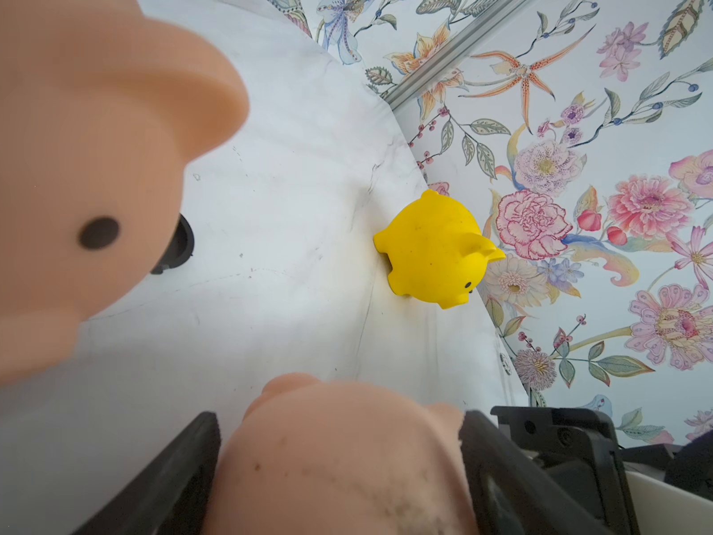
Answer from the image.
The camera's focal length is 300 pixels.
Operator: Along the viewing direction, how far away is pixel (71, 168) in centimetres? Roughly is fine. Answer in JSON.
Robot: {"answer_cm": 5}
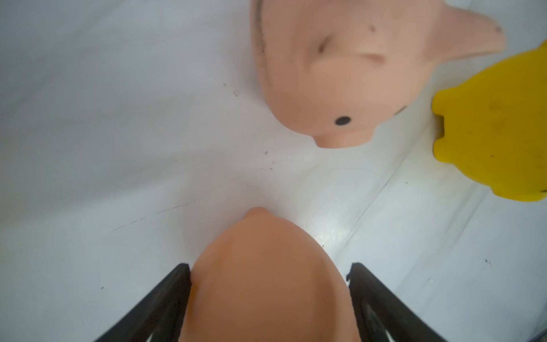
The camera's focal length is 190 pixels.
Operator: Along the viewing direction, how far away is pixel (236, 209) in centimetres? Roughly is fine. Answer in JSON.
Robot: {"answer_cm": 16}
